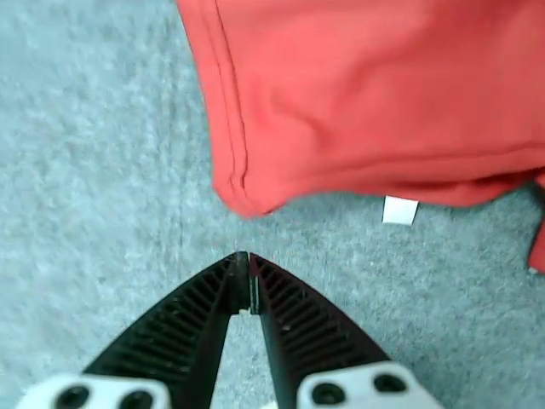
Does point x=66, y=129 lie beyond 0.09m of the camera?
yes
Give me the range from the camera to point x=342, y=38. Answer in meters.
0.171m
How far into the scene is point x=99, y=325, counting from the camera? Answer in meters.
0.222m
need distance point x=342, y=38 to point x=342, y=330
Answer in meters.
0.129m
